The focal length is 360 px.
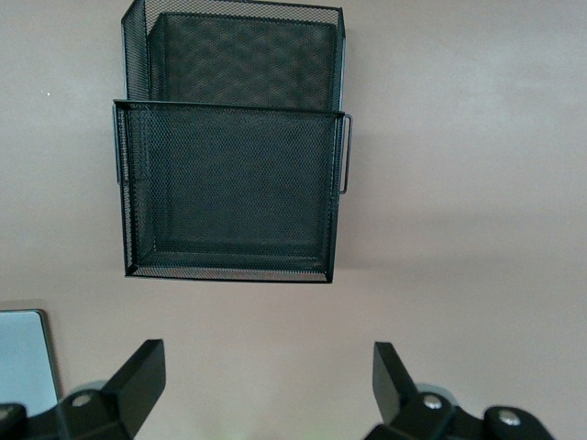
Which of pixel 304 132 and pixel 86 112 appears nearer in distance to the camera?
pixel 304 132

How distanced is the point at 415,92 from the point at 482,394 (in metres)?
0.548

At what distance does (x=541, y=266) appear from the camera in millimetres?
591

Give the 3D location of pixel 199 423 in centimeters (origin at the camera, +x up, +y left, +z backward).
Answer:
(-36.4, 17.4, -63.4)

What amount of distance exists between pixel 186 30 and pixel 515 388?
80.9 centimetres

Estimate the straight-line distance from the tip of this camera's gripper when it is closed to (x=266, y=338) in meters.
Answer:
0.462

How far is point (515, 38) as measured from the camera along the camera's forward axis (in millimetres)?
512

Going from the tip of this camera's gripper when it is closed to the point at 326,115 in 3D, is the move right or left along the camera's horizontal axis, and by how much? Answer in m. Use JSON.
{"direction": "right", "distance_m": 0.045}

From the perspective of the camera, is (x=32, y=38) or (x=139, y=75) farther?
(x=32, y=38)

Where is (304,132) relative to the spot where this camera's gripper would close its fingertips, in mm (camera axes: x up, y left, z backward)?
(174, -21, -293)

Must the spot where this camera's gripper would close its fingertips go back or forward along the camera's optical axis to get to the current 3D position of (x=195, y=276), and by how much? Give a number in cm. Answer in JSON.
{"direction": "forward", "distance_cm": 25.1}

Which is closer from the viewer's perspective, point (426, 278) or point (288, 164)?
point (288, 164)

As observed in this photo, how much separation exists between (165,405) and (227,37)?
2.017 feet

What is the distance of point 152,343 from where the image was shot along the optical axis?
0.143 m

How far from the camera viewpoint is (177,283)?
575mm

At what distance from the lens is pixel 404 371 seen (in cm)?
12.2

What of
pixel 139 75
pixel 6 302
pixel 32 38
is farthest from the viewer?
pixel 6 302

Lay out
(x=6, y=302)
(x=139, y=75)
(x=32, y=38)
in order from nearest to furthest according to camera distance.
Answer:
1. (x=139, y=75)
2. (x=32, y=38)
3. (x=6, y=302)

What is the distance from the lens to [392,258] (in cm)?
57.9

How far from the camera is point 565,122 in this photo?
21.27 inches

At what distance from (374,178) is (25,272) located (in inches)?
22.63

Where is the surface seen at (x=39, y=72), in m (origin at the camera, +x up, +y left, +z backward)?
(0.211, 0.364, -0.500)

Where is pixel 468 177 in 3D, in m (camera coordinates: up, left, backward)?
(0.069, -0.270, -0.554)

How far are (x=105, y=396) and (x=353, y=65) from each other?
51.1 cm

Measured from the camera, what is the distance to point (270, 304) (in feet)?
1.933

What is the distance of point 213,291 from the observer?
1.904 feet

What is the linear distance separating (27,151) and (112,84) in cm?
16.5
